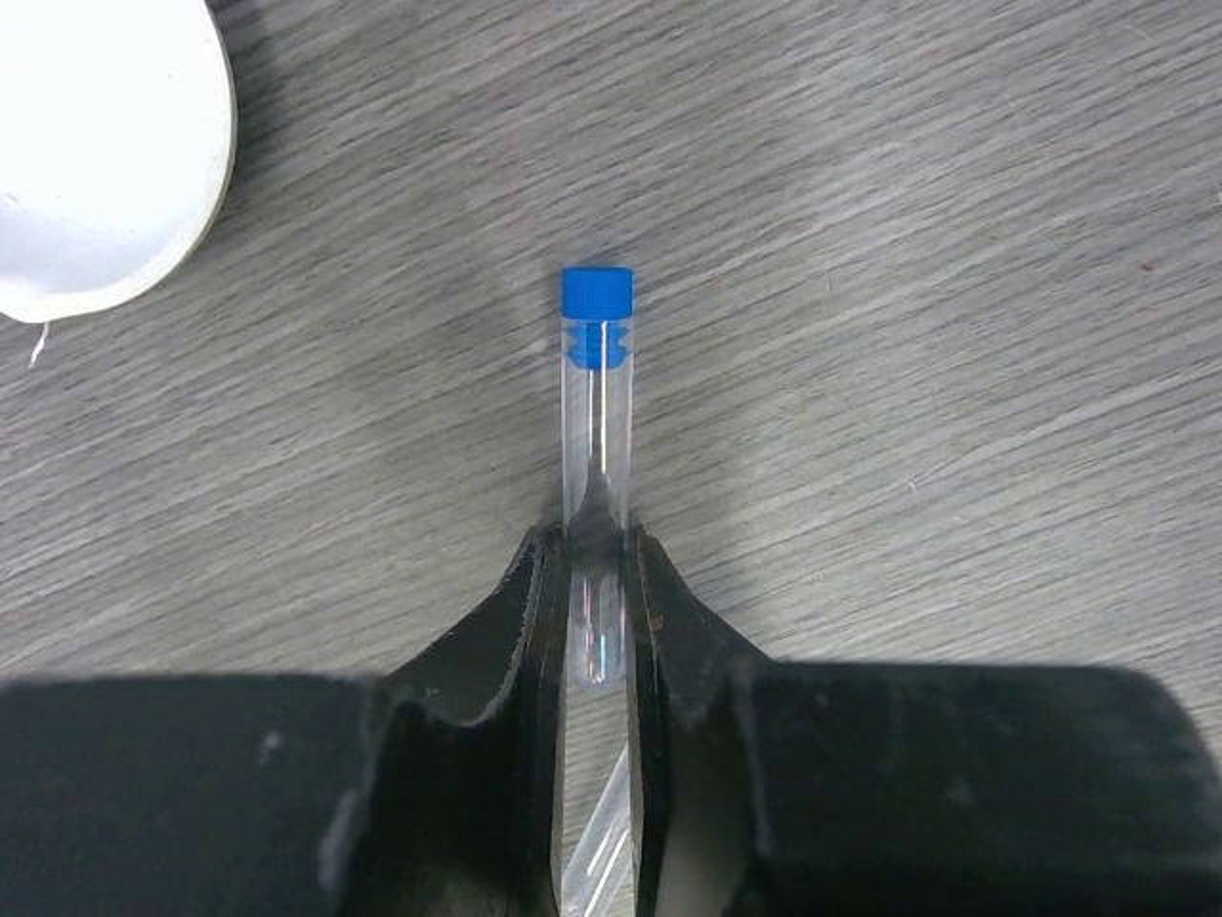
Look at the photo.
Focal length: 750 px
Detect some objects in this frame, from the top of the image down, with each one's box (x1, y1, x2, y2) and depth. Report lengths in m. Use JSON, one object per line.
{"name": "white bowl", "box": [0, 0, 237, 323], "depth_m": 0.120}
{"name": "clear plastic tube", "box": [561, 745, 632, 917], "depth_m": 0.176}

